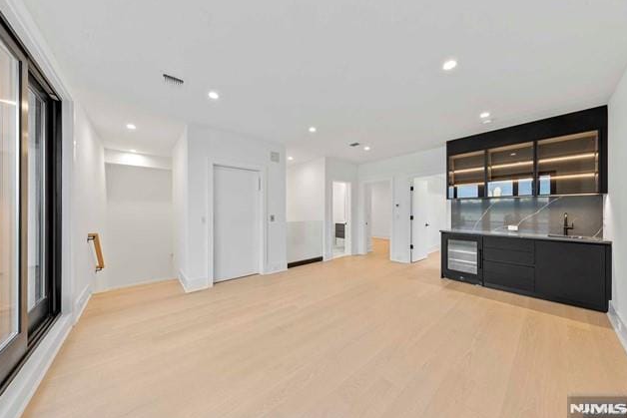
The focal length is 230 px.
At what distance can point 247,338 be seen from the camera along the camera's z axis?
222 cm

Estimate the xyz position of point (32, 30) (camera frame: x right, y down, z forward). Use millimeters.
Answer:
(-2030, -1289, 1642)

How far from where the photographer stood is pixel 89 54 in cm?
200

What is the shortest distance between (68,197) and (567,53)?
499cm

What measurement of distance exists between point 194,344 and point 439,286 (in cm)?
360

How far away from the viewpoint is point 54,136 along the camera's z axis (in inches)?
94.2

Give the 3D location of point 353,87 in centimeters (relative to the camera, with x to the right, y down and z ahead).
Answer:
(45, -135, 256)

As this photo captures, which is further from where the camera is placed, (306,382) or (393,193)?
(393,193)

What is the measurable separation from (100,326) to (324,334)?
2.41 m

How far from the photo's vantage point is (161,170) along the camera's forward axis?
18.1 ft

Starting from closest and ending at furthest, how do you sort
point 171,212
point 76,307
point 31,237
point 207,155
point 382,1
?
point 382,1, point 31,237, point 76,307, point 207,155, point 171,212

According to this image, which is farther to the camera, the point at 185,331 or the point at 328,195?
the point at 328,195

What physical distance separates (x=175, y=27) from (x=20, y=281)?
2145 mm

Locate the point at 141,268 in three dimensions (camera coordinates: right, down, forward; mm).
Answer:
(-3956, 1380, 5215)

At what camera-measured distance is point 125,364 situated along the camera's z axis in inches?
72.3

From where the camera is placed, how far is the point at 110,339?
2.19m

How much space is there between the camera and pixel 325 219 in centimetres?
582

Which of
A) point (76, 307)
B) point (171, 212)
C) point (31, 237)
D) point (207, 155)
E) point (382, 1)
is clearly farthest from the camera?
point (171, 212)

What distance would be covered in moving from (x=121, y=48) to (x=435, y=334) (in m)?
3.88

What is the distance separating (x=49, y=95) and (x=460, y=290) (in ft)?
18.6

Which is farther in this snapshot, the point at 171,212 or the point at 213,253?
the point at 171,212

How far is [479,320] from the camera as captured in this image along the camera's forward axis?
260 centimetres

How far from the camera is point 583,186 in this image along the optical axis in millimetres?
3176
